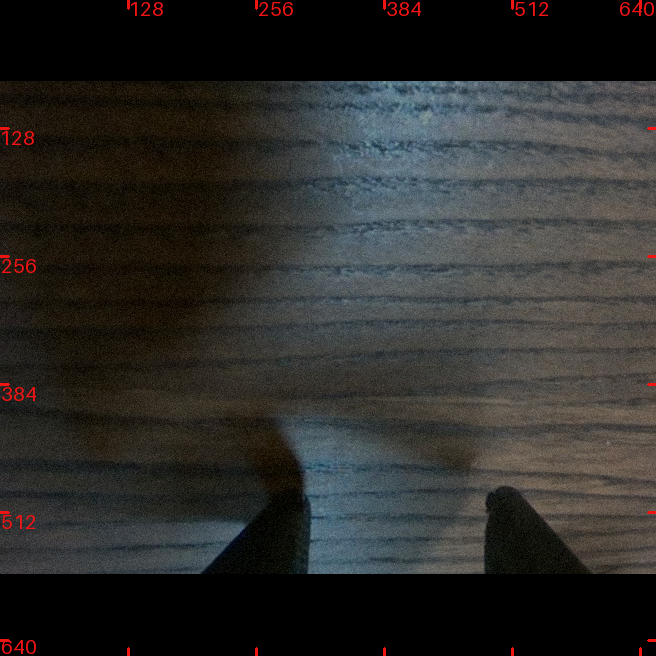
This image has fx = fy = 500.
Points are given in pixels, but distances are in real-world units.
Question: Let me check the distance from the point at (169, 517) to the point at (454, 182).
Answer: 7.8 centimetres.

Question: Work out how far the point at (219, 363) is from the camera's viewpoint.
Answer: 8.6 centimetres.

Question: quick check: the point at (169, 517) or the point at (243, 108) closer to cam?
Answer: The point at (243, 108).

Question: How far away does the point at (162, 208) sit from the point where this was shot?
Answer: 7.7 centimetres.

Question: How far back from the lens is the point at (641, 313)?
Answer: 9.6 centimetres.

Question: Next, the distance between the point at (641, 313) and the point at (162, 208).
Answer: 9.1 centimetres.

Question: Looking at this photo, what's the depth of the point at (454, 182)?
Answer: 8.2 centimetres.

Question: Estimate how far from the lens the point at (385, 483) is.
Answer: 10.0 centimetres.

